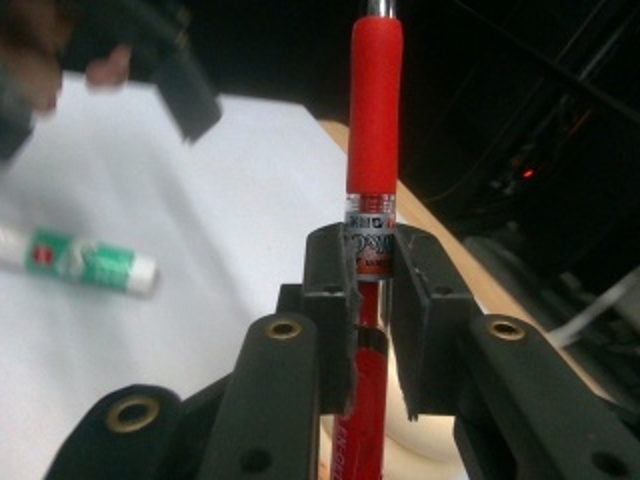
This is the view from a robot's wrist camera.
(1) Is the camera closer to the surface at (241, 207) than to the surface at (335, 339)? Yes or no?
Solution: No
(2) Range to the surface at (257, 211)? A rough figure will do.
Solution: 40 centimetres, roughly.
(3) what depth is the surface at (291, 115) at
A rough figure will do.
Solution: Depth: 59 centimetres.
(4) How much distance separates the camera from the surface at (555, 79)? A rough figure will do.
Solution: The camera is 106 centimetres from the surface at (555, 79).
